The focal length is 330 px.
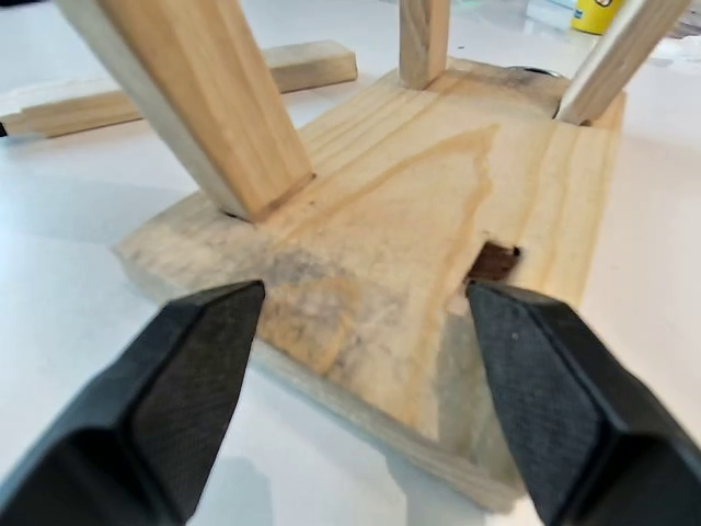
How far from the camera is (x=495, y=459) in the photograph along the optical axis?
7.6cm

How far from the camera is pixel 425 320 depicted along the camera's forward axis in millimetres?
99

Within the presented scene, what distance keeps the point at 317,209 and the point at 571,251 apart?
3.63 inches

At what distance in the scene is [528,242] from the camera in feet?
0.383

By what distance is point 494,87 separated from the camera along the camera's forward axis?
0.198 metres

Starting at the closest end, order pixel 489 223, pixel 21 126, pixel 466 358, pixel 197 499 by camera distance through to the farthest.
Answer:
pixel 197 499 → pixel 466 358 → pixel 489 223 → pixel 21 126

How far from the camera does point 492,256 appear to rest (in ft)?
0.372

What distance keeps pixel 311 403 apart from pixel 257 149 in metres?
0.089

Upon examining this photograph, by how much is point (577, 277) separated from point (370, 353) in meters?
0.073

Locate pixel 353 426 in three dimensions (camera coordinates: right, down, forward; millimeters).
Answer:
(-1, 42, 95)

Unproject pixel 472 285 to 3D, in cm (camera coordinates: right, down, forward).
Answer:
(3.3, 0.2, 9.4)

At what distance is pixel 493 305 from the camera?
0.273 feet

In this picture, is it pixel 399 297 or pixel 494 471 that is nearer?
pixel 494 471

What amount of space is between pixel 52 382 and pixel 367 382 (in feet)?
0.313

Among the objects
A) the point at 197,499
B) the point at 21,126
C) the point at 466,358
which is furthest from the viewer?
the point at 21,126

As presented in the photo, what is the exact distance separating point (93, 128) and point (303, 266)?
0.667ft

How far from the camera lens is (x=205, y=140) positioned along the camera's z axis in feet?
0.346

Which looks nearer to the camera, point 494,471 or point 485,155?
point 494,471

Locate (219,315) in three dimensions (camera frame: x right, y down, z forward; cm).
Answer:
(-3.0, 0.8, 7.5)

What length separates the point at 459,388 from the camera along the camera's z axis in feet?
0.282

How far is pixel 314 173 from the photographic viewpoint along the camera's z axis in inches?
5.74

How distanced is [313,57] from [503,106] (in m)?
0.150

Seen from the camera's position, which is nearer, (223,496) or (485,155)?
(223,496)
